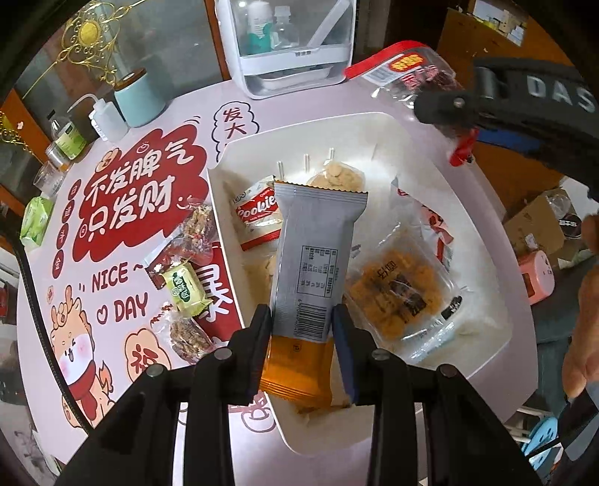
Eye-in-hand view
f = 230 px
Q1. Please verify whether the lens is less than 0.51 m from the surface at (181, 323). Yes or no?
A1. Yes

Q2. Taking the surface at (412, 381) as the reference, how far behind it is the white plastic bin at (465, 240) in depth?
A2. Around 0.135 m

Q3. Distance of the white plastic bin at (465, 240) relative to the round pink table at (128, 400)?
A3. Around 0.288 m

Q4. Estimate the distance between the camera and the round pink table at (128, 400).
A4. Around 0.048 m

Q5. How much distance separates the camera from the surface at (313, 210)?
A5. Around 0.119 m

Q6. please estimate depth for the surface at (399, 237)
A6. Around 0.202 m

